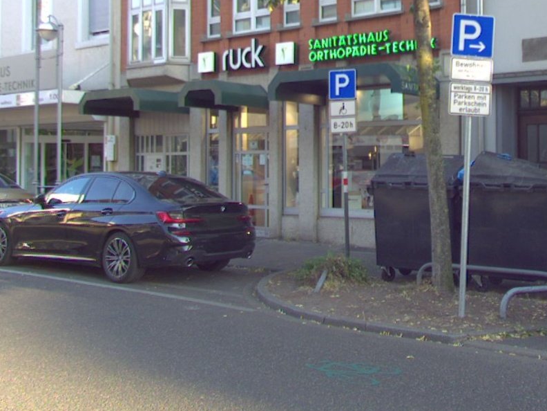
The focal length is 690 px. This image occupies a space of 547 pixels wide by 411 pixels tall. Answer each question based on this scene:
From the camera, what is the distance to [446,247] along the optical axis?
7520mm

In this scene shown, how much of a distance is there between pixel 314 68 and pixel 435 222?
207 inches

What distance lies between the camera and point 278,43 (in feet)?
43.6

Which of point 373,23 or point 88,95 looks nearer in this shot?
point 373,23

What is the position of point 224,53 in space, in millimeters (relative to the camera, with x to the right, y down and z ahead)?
(-978, -3001, 14107)

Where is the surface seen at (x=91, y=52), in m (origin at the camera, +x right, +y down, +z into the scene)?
(-4.38, -3.64, 17.28)

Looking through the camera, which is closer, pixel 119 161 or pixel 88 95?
pixel 88 95

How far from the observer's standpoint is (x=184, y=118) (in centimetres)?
1525

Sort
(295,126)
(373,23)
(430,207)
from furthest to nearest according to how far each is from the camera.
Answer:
(295,126) → (373,23) → (430,207)

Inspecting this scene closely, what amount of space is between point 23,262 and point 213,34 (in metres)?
5.96

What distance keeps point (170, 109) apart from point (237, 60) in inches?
70.8

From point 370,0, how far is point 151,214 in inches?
229

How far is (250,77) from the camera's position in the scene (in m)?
13.8

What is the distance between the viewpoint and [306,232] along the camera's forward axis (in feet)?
42.7

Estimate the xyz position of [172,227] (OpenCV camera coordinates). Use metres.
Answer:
(-1.22, 0.26, 8.80)

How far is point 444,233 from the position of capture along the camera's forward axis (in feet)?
23.7

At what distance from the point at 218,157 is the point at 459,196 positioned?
8181mm

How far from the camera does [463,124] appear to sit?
35.6 ft

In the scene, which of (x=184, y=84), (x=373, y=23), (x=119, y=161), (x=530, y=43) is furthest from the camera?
(x=119, y=161)

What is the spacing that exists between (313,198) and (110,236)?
440 centimetres

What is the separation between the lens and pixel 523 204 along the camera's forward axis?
765cm

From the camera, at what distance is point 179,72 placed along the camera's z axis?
14.9 m

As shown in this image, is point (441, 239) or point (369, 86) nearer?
point (441, 239)
